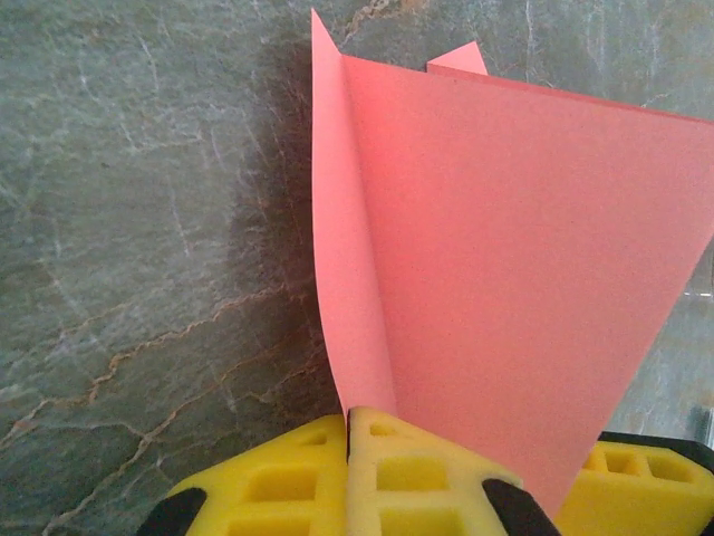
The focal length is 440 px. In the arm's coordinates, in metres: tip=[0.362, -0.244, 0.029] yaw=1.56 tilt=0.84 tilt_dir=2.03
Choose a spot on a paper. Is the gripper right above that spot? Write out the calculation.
Paper: pixel (519, 229)
Spot straight below the gripper: (312, 410)
Gap right in the picture ≈ 0.032 m
Gap up in the picture ≈ 0.041 m
Picture right, in the arm's axes = (cos(yaw), sin(yaw)) = (cos(1.56), sin(1.56)) = (0.011, 1.000)
Picture up, in the arm's axes = (-sin(yaw), cos(yaw)) = (-1.000, 0.011)
Move = gap right × picture right + gap up × picture up = 0.032 × (0.011, 1.000) + 0.041 × (-1.000, 0.011) = (-0.041, 0.032) m
Goal = tip + move = (0.362, -0.244) + (-0.041, 0.032) = (0.321, -0.212) m
Length of the move = √((-0.041)² + 0.032²) = 0.052 m
Lined up (within 0.02 m)? 0.052 ≥ 0.02, so no
